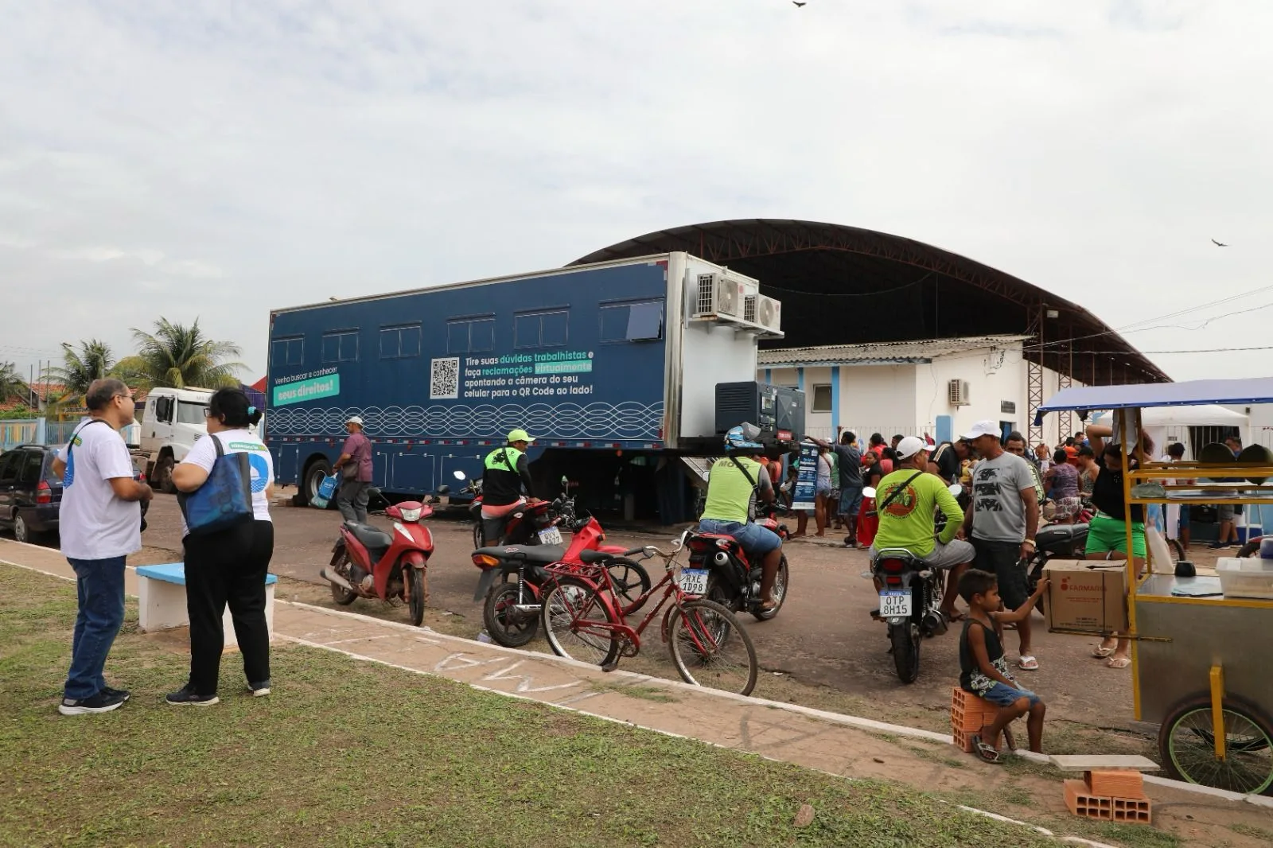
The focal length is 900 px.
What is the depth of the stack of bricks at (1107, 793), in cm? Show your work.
Edges: (1064, 797), (1149, 800)
Real span ~ 33.7 cm
Span in pixels = sqrt((1149 - 1064)**2 + (800 - 797)**2) = 85 px
Depth = focal length * real span / span in pixels = 900 * 33.7 / 85 = 356.8 cm
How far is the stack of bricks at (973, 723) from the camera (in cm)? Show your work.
Edges: (981, 698), (954, 743)
Real span ~ 25.7 cm
Span in pixels = sqrt((981 - 954)**2 + (743 - 698)**2) = 52 px
Depth = focal length * real span / span in pixels = 900 * 25.7 / 52 = 444.8 cm
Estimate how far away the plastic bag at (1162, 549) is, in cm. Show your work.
Edges: (1152, 525), (1161, 574)
Real span ~ 28.0 cm
Span in pixels = sqrt((1161 - 1152)**2 + (574 - 525)**2) = 50 px
Depth = focal length * real span / span in pixels = 900 * 28.0 / 50 = 504.0 cm
